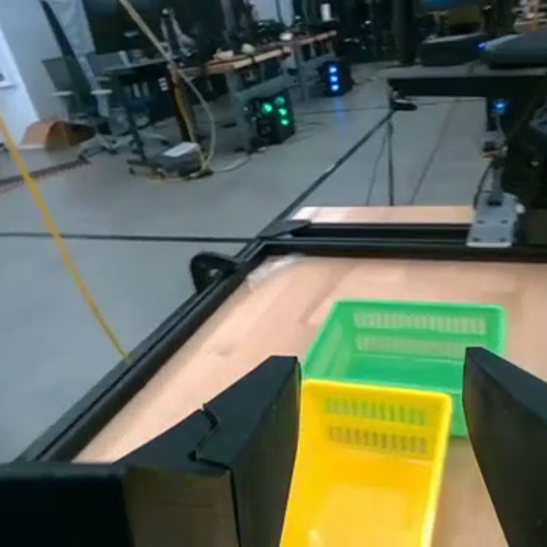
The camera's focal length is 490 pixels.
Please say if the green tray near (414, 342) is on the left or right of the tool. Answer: right
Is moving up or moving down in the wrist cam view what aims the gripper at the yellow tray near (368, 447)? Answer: down
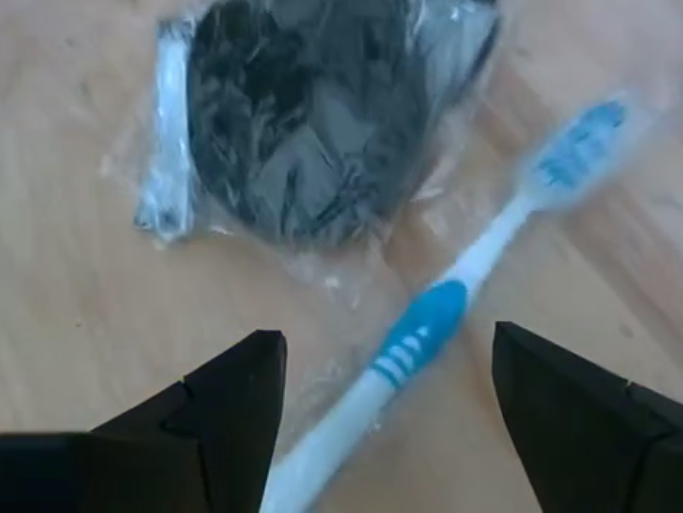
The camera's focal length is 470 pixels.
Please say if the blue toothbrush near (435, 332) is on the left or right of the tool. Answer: right
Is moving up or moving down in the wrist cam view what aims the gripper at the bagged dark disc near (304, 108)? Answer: up
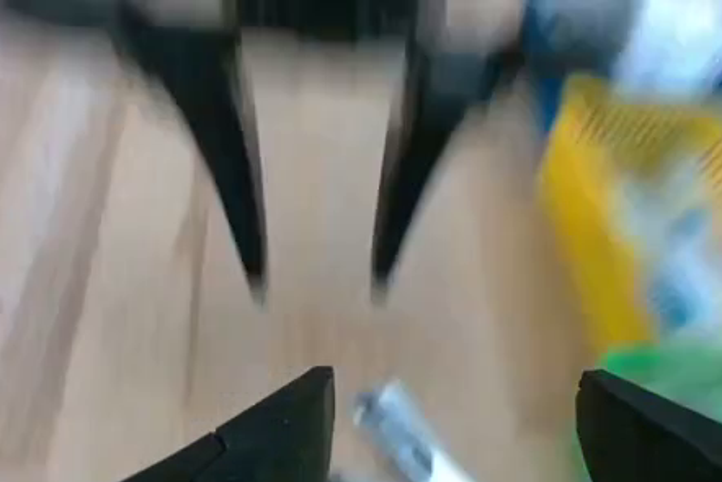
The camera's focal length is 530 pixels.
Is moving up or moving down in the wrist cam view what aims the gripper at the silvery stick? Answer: down
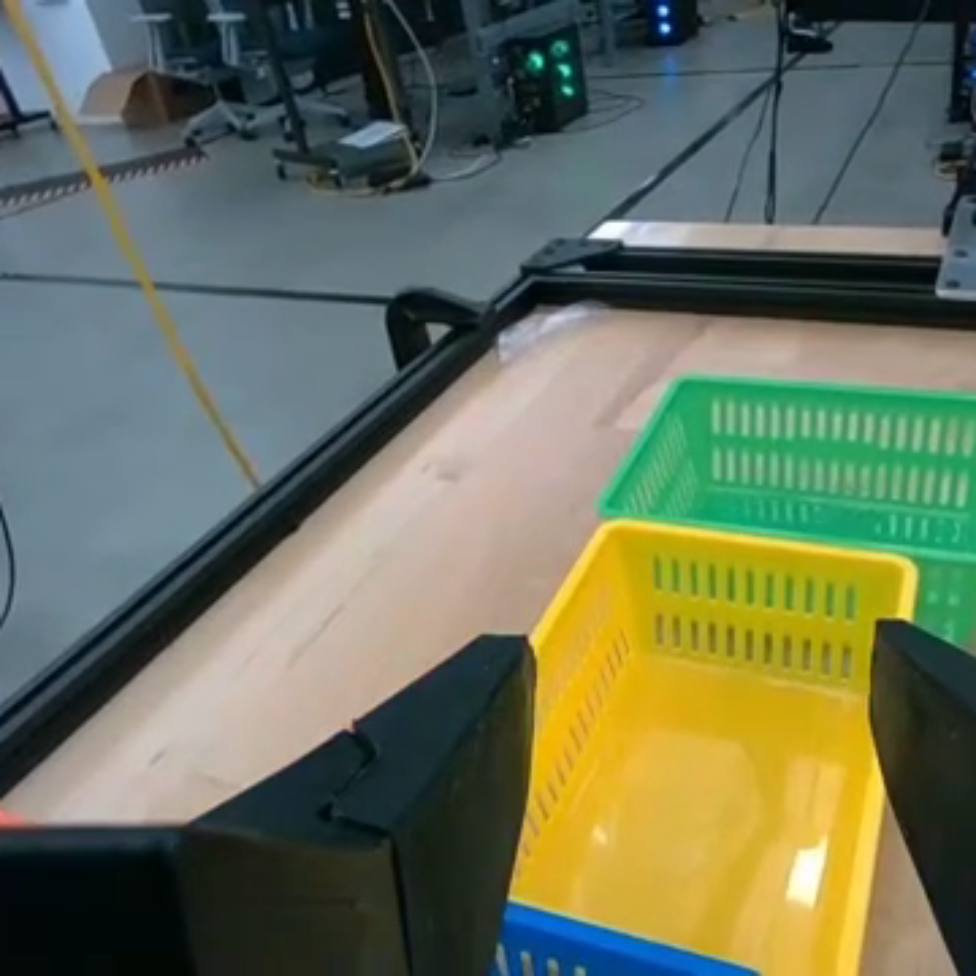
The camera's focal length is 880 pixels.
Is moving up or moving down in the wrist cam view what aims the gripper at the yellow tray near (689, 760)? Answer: down
